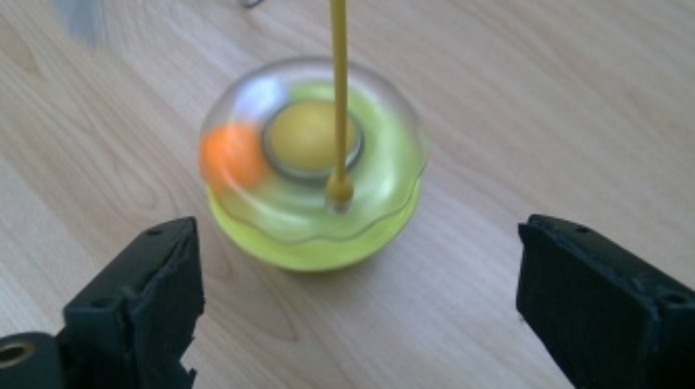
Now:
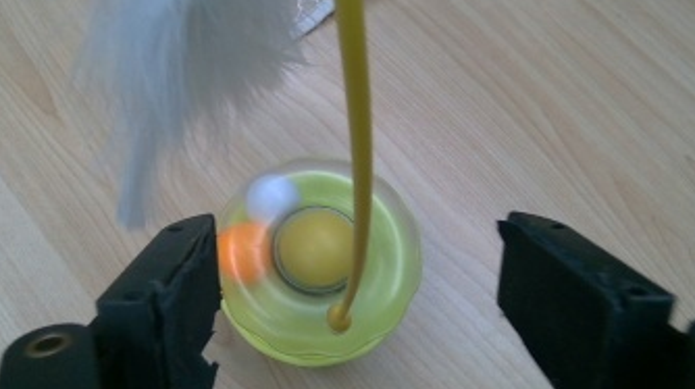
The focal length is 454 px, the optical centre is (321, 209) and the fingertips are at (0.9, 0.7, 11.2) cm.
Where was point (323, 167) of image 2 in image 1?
[312, 65]
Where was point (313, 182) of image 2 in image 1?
[302, 77]
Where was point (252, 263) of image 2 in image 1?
[243, 159]
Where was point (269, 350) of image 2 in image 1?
[270, 251]
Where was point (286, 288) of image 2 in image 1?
[282, 181]
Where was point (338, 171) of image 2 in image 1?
[327, 69]
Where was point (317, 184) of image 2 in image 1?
[306, 79]
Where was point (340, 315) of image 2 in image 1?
[338, 180]
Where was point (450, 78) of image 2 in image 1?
[438, 11]
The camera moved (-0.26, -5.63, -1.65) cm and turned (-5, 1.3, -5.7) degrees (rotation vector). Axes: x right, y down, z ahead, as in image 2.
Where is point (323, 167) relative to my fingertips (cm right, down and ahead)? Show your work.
Match in image 1: (312, 65)
Lens distortion: small
Without the rotation = (312, 65) rotated by (5, -1.3, 5.7) degrees = (318, 19)
Shift in y = 19 - 167 = -148 px
Pixels from centre = 19 - 209 = -190 px
Depth = (focal length * move down - pixels from centre * move ahead) / shift = (454 * (-5.63) - (-190) * (-1.65)) / (-148) = (-2556.02 - 313.5) / (-148) = -2869.52 / (-148) = 19.4 cm
Right of the camera = (x - centre x) * depth / focal length = (323 - 321) * 19.4 / 454 = 0.1 cm
Down from the camera = (y - centre y) * depth / focal length = (167 - 209) * 19.4 / 454 = -1.8 cm
From the fingertips = (right, down, depth) - fingertips = (0.1, -1.8, 19.4) - (0.9, 0.7, 11.2) = (-0.8, -2.5, 8.2) cm
Would closing now pinch that exact spot? no
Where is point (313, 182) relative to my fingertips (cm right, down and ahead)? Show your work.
Match in image 1: (302, 77)
Lens distortion: small
Without the rotation = (302, 77) rotated by (5, -1.3, 5.7) degrees = (307, 31)
Shift in y = 31 - 182 = -151 px
Pixels from centre = 31 - 209 = -178 px
Depth = (focal length * move down - pixels from centre * move ahead) / shift = (454 * (-5.63) - (-178) * (-1.65)) / (-151) = (-2556.02 - 293.7) / (-151) = -2849.72 / (-151) = 18.9 cm
Right of the camera = (x - centre x) * depth / focal length = (313 - 321) * 18.9 / 454 = -0.3 cm
Down from the camera = (y - centre y) * depth / focal length = (182 - 209) * 18.9 / 454 = -1.1 cm
From the fingertips = (right, down, depth) - fingertips = (-0.3, -1.1, 18.9) - (0.9, 0.7, 11.2) = (-1.2, -1.8, 7.7) cm
Would closing now pinch that exact spot? no
